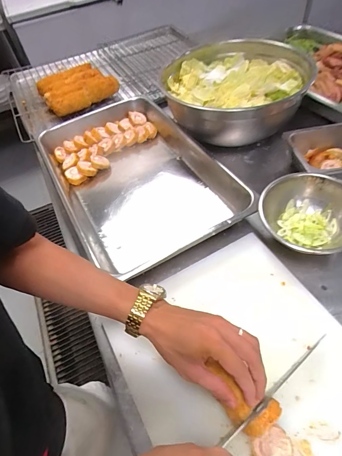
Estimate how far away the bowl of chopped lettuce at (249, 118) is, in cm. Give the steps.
Edges: (160, 79), (315, 79)
Real size ≈ 39.1 cm
Apparent size = 315 - 160 = 155 px
Focal length ≈ 300 px
Depth = focal length × real size / apparent size = 300 × 39.1 / 155 = 75.7 cm
